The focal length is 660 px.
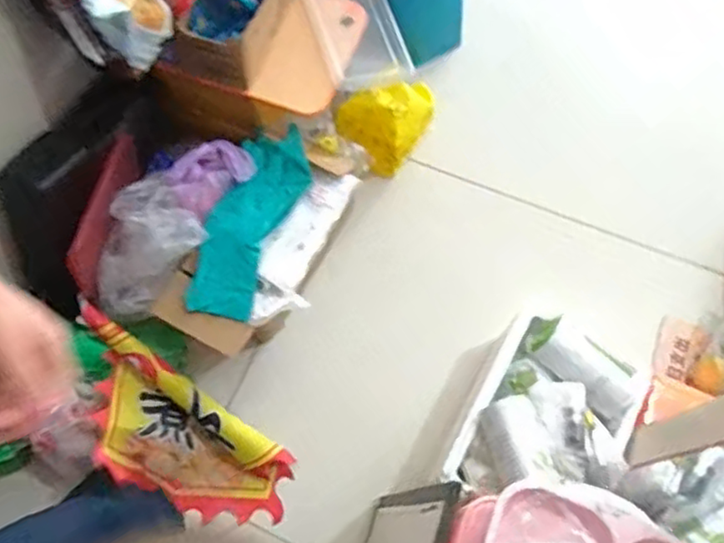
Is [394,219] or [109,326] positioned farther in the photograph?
[394,219]

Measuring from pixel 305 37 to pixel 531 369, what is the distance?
685mm

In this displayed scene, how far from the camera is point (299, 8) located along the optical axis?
113.9 cm

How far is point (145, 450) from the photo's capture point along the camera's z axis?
110.5 centimetres

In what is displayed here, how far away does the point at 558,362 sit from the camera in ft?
3.467

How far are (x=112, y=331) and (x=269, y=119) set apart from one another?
46.1 centimetres

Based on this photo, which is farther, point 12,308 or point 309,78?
point 309,78

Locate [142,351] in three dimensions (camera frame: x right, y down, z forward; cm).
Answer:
(-38.2, 13.8, 111.5)

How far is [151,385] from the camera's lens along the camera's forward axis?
1.111 m

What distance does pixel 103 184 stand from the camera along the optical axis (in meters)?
1.009

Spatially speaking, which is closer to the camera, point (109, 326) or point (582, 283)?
point (109, 326)

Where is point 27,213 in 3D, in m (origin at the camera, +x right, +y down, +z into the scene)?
(-0.525, -0.090, 0.982)

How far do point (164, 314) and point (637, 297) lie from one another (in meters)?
0.886

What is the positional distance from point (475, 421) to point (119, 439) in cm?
58.0

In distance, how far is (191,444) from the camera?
113.3 centimetres

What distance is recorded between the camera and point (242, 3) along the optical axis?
1085mm

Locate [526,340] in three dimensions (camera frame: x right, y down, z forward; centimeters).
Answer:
(25.3, 10.7, 108.1)

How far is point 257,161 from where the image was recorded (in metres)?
1.144

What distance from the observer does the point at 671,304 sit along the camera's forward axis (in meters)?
1.303

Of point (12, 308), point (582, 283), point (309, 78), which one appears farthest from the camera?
point (582, 283)

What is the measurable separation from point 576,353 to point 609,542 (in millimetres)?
416

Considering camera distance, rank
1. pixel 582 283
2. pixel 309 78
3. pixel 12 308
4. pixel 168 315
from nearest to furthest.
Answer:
pixel 12 308, pixel 168 315, pixel 309 78, pixel 582 283

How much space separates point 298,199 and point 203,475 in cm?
50.2
